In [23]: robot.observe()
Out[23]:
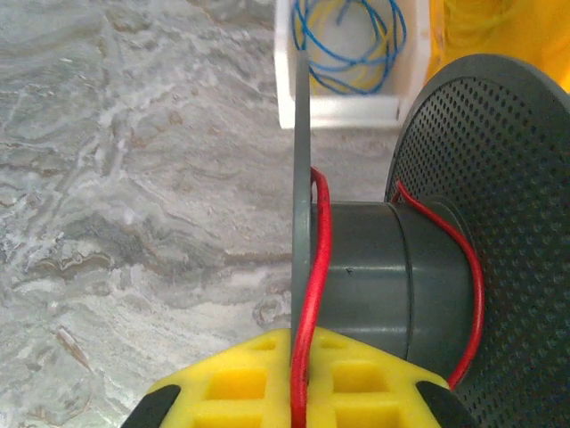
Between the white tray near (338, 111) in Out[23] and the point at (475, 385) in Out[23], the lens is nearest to the point at (475, 385) in Out[23].
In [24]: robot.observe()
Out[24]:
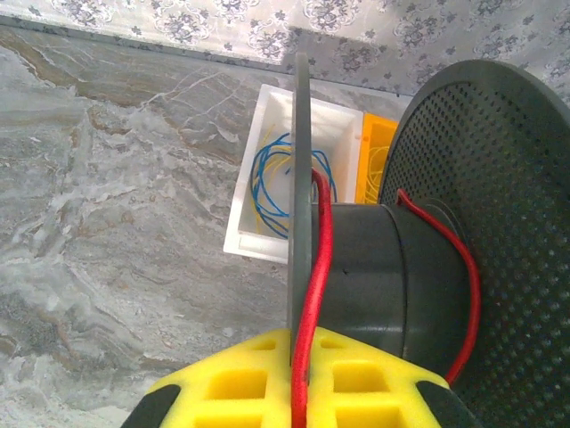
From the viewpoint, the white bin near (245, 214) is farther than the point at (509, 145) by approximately 26.6 centimetres.
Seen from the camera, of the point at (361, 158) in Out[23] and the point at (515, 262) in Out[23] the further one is the point at (361, 158) in Out[23].
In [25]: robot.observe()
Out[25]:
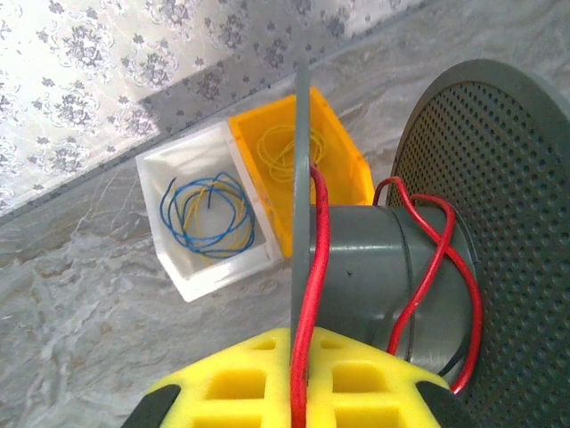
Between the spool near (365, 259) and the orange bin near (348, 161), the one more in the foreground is the spool.
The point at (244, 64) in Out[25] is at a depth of 52.9 centimetres.
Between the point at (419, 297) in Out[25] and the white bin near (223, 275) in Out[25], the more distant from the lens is the white bin near (223, 275) in Out[25].
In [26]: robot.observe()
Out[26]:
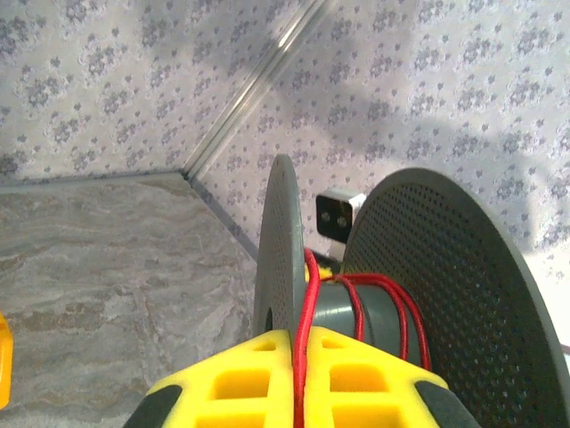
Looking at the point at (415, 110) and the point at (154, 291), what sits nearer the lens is the point at (154, 291).
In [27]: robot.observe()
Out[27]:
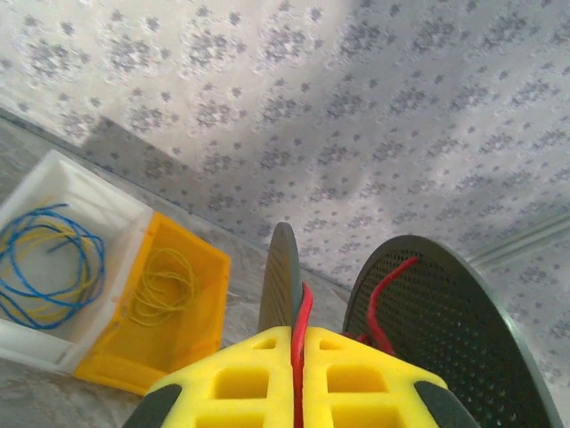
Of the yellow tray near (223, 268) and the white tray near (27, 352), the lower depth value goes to the white tray.
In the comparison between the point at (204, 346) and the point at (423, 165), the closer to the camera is the point at (204, 346).
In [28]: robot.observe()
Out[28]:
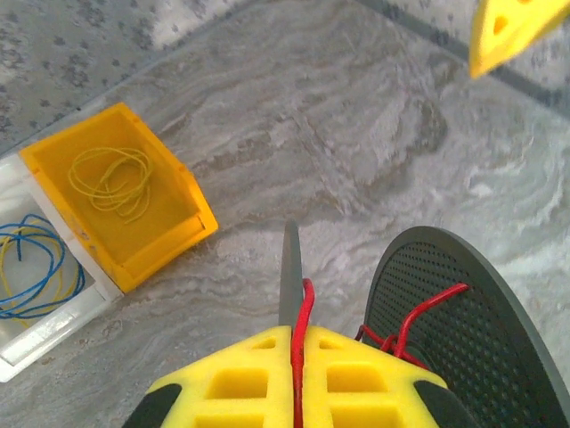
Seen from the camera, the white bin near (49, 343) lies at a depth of 32.3 centimetres.
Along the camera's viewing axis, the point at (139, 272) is 35.6 centimetres out.
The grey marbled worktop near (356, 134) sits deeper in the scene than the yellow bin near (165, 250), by 14.8 centimetres.
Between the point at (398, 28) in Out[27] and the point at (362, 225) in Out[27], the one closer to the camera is the point at (398, 28) in Out[27].
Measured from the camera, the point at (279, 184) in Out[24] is 43.1 centimetres away.
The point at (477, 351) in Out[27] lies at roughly 11.0 centimetres from the camera.
